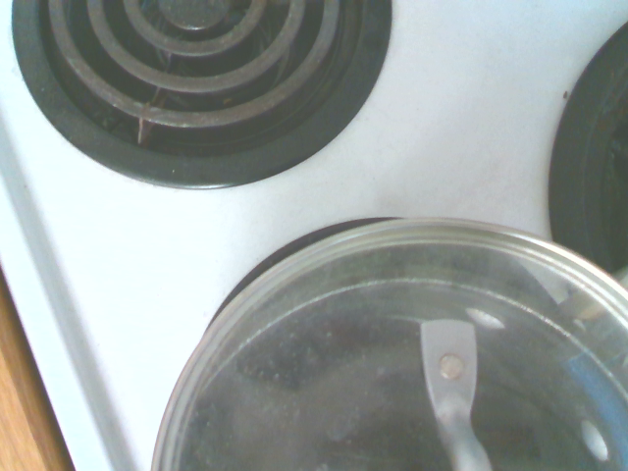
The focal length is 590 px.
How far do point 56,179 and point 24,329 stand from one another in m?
0.070

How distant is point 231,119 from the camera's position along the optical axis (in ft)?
0.905

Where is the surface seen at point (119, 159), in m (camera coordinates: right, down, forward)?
(-0.091, -0.033, 0.279)

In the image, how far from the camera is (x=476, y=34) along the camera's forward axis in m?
0.297

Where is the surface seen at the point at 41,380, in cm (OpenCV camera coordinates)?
(-12.1, 6.7, 26.7)

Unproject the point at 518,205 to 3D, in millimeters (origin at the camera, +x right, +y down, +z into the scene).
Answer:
(97, -12, 286)

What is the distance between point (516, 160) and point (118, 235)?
0.633ft

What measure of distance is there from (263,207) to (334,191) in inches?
1.36

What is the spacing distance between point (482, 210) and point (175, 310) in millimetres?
152

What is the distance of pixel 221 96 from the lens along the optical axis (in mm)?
279

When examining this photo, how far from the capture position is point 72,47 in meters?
0.276

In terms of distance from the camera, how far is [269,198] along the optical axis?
28.3 centimetres

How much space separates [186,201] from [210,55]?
0.228ft

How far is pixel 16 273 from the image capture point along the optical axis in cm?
27.0

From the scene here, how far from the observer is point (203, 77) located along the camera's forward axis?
0.911 ft

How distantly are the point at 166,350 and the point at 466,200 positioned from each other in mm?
157

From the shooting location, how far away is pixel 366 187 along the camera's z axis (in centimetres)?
28.5

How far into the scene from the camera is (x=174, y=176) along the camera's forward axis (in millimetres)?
279
